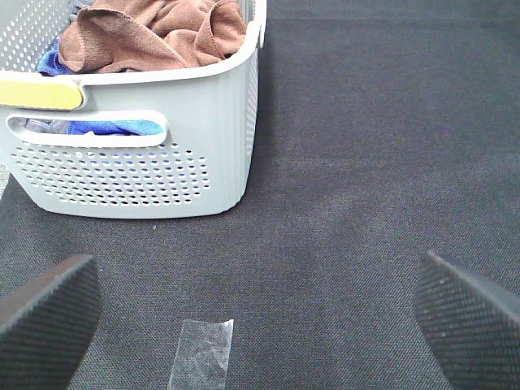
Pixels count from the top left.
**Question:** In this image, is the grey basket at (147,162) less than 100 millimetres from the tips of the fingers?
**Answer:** no

